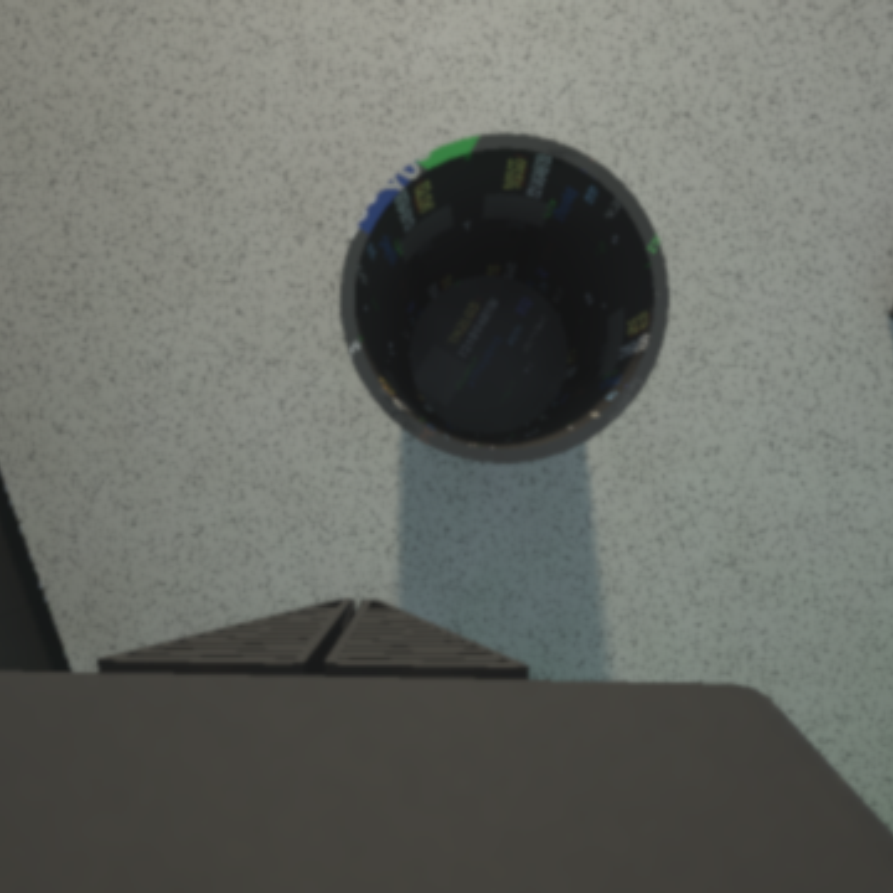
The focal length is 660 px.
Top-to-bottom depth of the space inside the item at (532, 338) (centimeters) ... 11.4
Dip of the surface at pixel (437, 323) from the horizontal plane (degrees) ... 1
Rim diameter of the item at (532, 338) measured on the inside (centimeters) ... 7.6
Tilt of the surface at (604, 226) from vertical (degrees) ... 1
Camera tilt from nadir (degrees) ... 2
